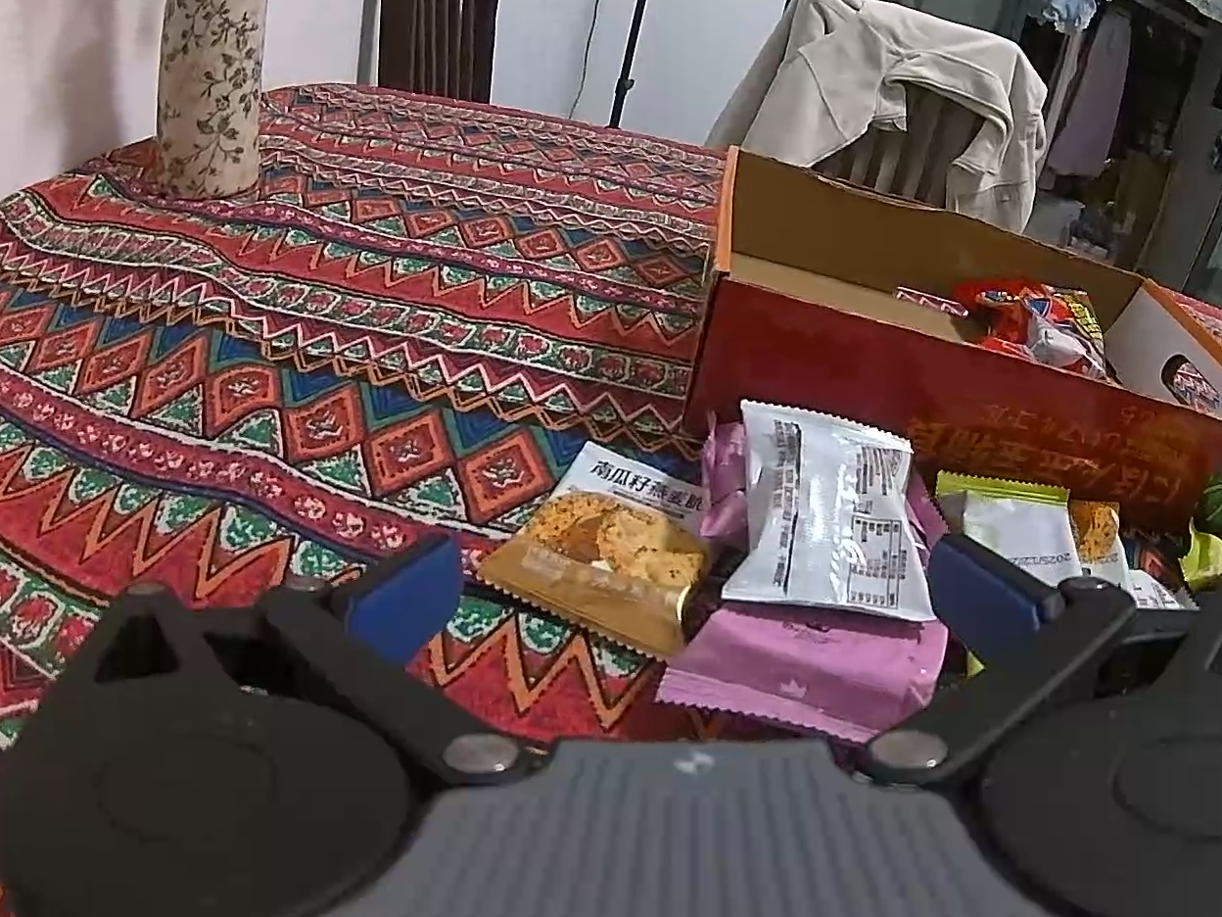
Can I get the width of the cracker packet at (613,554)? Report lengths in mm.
Approximately 54 millimetres.

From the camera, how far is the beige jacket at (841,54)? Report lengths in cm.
Approximately 116.5 centimetres.

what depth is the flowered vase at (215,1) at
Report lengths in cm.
Approximately 32.2 centimetres.

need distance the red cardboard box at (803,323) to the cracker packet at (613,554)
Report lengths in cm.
Approximately 11.1 centimetres.

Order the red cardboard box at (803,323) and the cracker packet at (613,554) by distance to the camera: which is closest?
The cracker packet.

